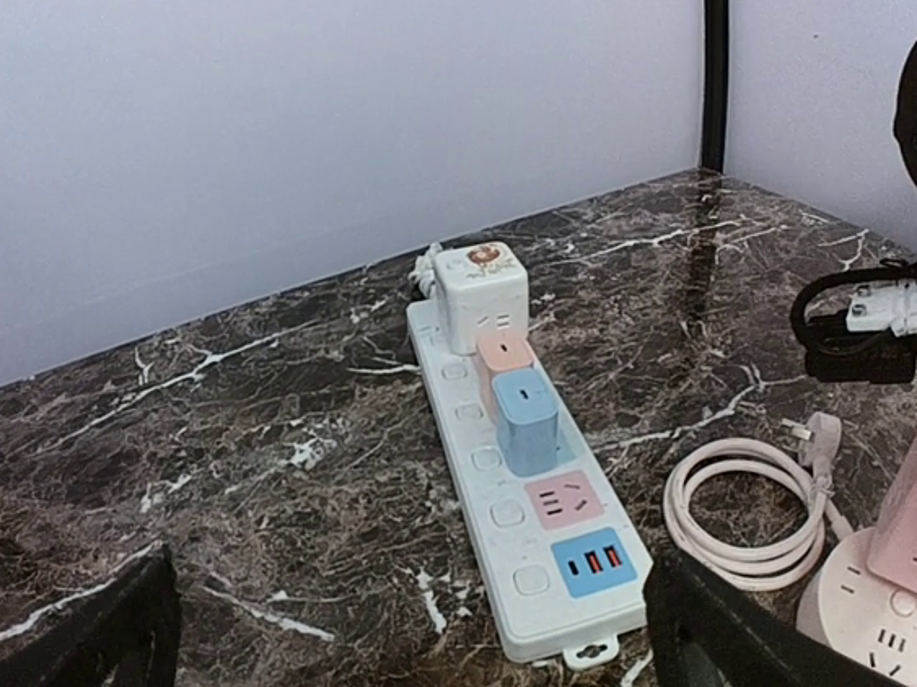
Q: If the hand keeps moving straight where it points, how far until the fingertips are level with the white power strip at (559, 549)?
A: 11.2cm
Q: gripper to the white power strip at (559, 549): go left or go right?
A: right
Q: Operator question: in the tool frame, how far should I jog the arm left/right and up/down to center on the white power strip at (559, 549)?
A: right: 7.0cm; down: 12.3cm
